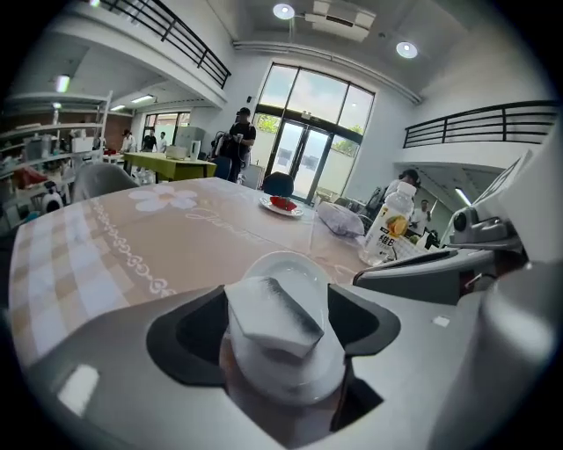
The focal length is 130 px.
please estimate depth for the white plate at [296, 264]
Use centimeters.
18.8 cm
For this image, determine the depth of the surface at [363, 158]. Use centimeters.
341.9 cm
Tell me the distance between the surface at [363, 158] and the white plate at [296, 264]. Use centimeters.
454.7 cm
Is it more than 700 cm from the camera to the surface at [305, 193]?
no
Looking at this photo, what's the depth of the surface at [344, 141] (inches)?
137.8 in
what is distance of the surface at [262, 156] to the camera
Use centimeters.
394.8 cm
